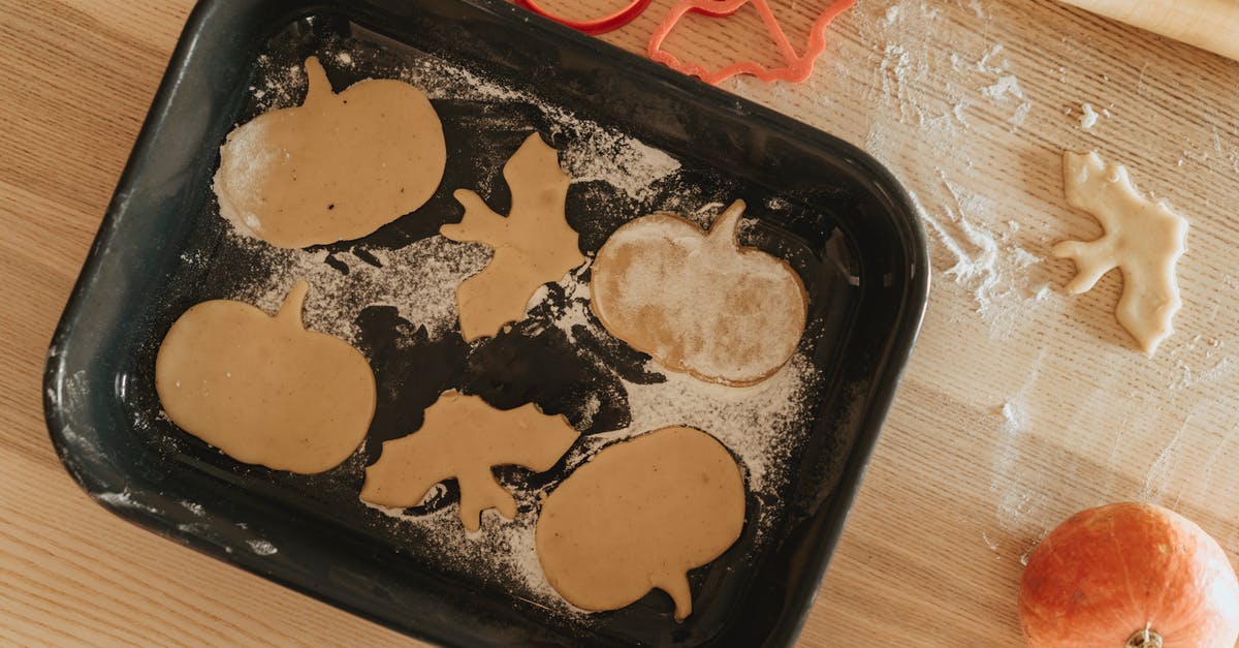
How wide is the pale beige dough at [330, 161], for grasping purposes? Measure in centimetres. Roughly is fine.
9
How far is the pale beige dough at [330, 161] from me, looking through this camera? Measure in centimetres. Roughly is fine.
40
